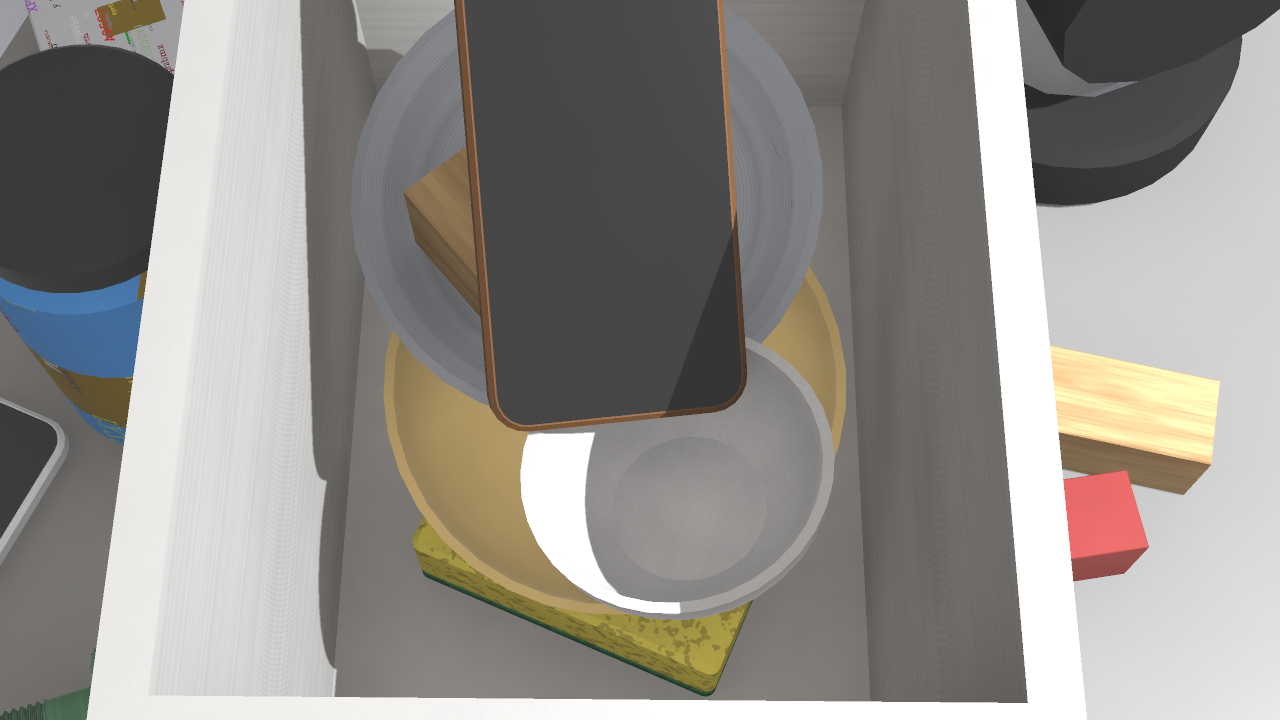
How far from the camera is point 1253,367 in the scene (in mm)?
616

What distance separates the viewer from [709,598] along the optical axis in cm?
43.7

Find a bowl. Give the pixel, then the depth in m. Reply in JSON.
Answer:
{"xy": [685, 498], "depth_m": 0.483}

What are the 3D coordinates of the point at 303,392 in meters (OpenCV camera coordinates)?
(-0.099, 0.010, 0.506)

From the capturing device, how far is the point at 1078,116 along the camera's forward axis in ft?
2.024

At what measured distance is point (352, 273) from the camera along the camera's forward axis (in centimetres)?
59.5

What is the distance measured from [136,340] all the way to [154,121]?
66 millimetres

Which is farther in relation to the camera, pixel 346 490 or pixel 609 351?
pixel 346 490

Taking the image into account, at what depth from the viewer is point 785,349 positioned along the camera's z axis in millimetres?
549

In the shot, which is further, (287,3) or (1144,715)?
(1144,715)

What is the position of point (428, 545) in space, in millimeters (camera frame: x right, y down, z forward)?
(-68, 59, 547)

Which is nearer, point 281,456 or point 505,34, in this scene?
point 505,34

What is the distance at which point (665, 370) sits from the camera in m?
0.462

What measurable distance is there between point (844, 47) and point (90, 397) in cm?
28.8

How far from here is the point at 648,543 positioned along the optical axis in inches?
18.82

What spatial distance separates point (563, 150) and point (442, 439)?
12.9 centimetres

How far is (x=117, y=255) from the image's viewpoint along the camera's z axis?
47.6 cm

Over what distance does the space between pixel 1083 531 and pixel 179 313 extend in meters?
0.313
